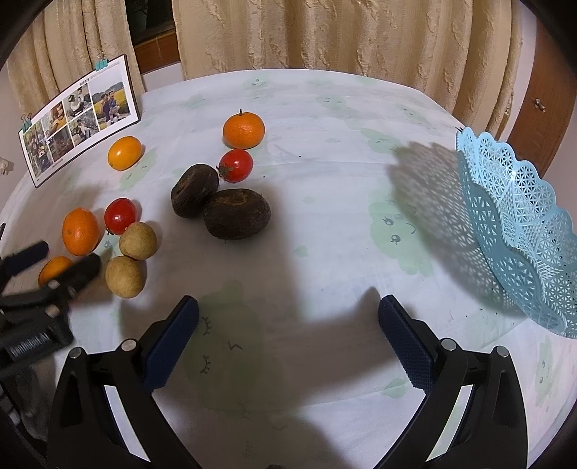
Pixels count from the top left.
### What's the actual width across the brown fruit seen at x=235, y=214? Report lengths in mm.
40 mm or so.

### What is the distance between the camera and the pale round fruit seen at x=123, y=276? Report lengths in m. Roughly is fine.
Estimated at 0.10 m.

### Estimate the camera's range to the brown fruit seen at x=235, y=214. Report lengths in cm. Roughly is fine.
Roughly 12 cm from the viewpoint.

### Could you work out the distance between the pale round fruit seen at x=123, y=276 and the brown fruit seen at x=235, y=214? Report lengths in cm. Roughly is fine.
Close to 8 cm.

